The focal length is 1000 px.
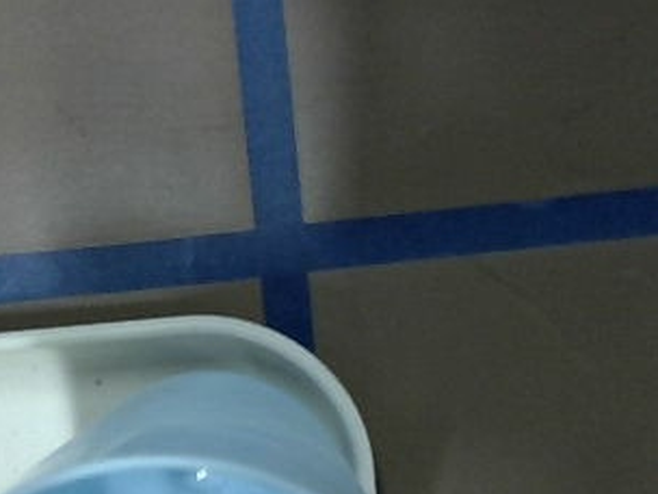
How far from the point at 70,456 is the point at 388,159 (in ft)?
0.28

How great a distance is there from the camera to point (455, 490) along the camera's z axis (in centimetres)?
21.6

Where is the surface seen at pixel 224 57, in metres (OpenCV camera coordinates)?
(-0.021, -0.037, 0.202)

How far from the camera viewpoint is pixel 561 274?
0.21 metres

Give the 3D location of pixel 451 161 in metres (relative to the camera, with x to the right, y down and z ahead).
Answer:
(0.025, -0.017, 0.206)

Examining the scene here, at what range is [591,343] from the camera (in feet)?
0.70

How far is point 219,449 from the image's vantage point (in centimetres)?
15.3

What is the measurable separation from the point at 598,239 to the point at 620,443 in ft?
0.15

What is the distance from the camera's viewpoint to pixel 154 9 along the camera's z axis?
0.20m

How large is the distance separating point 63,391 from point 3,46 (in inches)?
2.77

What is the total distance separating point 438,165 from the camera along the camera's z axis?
20.6 cm

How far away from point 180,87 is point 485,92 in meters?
0.06

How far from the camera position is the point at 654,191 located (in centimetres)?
20.9

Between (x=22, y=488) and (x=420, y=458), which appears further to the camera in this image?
(x=420, y=458)

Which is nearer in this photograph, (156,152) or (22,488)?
(22,488)

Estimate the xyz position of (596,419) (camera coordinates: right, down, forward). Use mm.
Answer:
(57, 37, 215)

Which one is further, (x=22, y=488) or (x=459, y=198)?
(x=459, y=198)

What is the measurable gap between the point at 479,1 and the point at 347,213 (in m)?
0.05

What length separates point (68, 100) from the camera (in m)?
0.20

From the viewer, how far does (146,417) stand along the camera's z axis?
0.597 ft

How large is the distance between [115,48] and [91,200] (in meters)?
0.03
